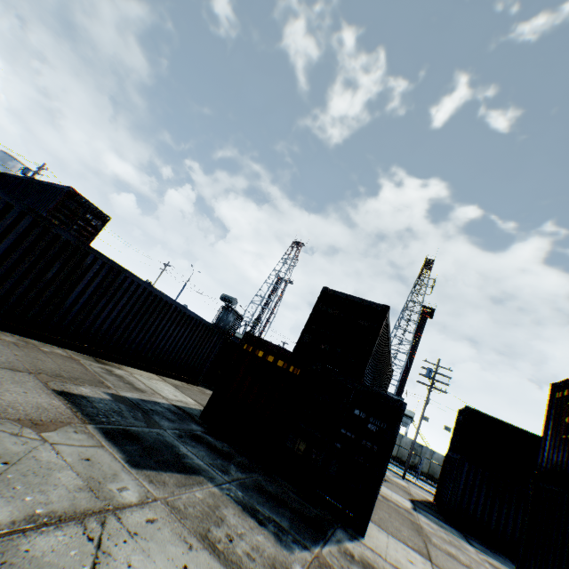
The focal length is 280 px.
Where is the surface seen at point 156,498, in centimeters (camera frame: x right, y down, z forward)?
(-171, 287, 382)

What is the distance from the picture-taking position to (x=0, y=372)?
506 centimetres

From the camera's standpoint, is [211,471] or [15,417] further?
[211,471]

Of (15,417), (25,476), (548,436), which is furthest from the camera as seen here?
(548,436)

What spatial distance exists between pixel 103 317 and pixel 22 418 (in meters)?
6.01

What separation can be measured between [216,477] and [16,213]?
7.72m

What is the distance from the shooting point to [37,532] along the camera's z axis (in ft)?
8.16

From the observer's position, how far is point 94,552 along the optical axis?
2.58 metres

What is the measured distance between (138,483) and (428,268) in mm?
59656

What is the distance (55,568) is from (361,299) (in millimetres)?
9640

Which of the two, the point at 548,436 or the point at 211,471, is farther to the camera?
the point at 548,436

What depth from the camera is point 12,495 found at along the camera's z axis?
8.91ft

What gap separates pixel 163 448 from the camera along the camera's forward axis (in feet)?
17.7

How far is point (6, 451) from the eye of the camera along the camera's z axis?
3.25 meters

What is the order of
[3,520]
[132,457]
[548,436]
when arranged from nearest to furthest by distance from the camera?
[3,520] < [132,457] < [548,436]

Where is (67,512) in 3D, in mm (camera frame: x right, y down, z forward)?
(-2177, 2284, 2850)

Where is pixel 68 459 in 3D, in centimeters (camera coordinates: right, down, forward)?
(-279, 226, 368)

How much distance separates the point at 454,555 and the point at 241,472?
7.53 meters

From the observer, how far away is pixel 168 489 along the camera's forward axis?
13.6 feet

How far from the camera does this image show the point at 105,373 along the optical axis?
8312 millimetres

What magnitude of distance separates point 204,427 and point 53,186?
1656cm

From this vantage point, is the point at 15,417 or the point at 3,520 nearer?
the point at 3,520

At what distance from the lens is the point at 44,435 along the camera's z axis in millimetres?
3914
